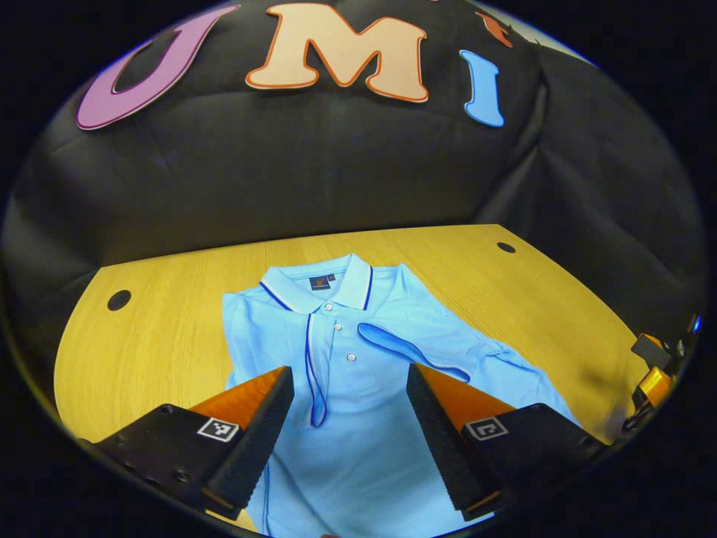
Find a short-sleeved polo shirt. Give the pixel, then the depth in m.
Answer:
(351, 418), 0.164 m

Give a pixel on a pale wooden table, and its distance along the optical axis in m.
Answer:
(172, 329), 0.213 m

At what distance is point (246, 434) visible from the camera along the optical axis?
0.211 feet

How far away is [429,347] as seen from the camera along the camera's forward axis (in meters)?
0.226

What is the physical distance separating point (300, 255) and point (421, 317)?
0.221 meters

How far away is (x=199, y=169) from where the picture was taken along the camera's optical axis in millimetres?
284

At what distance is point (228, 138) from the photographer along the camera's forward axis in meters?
0.274

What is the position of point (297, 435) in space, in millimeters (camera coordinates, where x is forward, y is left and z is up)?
(144, 48, -153)

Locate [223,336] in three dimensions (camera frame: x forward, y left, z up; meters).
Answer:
(0.223, 0.148, -0.084)

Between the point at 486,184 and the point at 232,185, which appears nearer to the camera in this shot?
the point at 232,185

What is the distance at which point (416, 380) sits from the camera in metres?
0.131

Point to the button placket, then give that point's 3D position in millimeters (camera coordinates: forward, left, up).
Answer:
(334, 337), at (239, 24, -81)

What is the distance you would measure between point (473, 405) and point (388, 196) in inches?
17.35

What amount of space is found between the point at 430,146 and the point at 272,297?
433mm

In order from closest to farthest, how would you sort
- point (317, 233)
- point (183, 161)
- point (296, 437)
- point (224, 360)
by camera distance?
point (296, 437) < point (224, 360) < point (183, 161) < point (317, 233)

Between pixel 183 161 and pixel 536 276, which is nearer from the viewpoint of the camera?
pixel 183 161

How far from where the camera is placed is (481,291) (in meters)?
0.328

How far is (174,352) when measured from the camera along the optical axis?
18.9 cm

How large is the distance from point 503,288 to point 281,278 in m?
0.337

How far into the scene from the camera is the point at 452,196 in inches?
20.50
